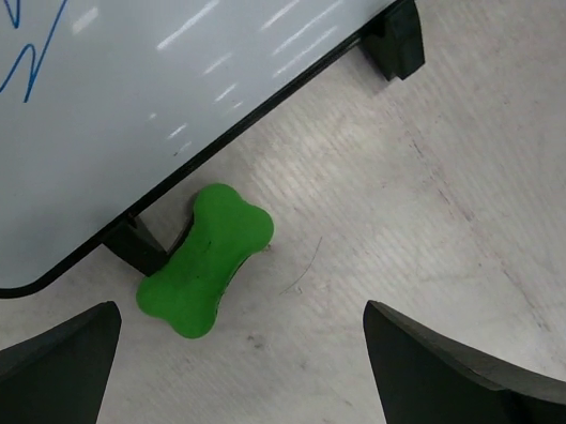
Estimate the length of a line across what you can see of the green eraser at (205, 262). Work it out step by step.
Physical size ≈ 6.8 cm
Endpoints: (167, 322), (244, 201)
Size in the image = √((244 - 167)² + (322 - 201)²) = 143 px
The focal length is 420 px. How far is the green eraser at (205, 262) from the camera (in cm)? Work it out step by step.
Depth = focal length × physical size / size in the image = 420 × 6.8 / 143 = 20.0 cm
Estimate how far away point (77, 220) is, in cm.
17.3
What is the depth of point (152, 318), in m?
0.218
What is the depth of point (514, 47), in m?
0.205
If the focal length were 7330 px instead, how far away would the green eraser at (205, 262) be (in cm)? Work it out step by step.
Depth = focal length × physical size / size in the image = 7330 × 6.8 / 143 = 348.6 cm
